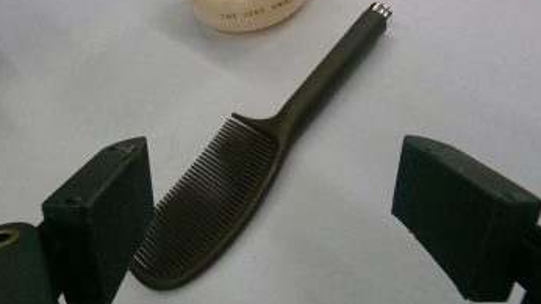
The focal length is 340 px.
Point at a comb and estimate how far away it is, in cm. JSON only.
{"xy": [247, 165], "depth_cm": 19.3}
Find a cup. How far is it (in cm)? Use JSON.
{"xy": [247, 0], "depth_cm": 22.8}
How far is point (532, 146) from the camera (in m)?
0.168
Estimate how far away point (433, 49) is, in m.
0.213
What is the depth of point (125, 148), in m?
0.095
